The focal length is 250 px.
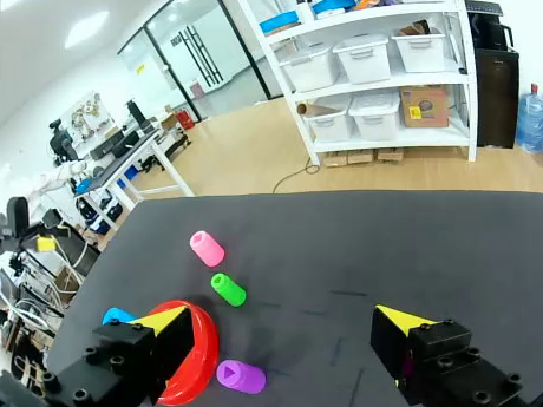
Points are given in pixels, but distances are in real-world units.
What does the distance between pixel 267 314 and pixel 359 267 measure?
0.14 metres

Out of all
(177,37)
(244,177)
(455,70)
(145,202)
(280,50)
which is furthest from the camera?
(177,37)

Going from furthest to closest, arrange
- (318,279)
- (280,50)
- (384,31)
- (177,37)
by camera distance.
(177,37), (280,50), (384,31), (318,279)

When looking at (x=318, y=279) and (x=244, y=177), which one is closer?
(x=318, y=279)

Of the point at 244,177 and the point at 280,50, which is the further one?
the point at 244,177

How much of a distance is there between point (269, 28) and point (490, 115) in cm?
139.5

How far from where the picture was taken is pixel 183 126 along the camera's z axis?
4.05 meters

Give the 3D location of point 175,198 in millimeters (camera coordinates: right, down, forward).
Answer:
(-273, -17, 674)

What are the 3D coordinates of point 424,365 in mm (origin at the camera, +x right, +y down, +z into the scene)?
(46, 49, 54)

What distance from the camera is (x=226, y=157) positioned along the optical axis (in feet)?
8.43

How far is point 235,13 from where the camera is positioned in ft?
8.38

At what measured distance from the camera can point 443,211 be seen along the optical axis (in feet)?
0.95

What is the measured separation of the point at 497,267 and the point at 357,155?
1443 millimetres

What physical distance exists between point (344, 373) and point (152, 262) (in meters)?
0.45

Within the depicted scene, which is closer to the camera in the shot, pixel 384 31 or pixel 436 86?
pixel 436 86

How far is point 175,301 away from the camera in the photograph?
359 millimetres

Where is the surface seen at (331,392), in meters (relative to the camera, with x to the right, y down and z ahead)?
(0.058, 0.194, 0.198)

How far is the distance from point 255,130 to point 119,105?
3.04 metres

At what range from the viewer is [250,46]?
2.88 metres

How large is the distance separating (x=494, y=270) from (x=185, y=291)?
462 millimetres

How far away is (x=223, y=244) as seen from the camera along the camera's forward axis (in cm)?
44.2

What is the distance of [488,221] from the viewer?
242 mm

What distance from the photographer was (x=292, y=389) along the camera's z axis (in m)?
0.22
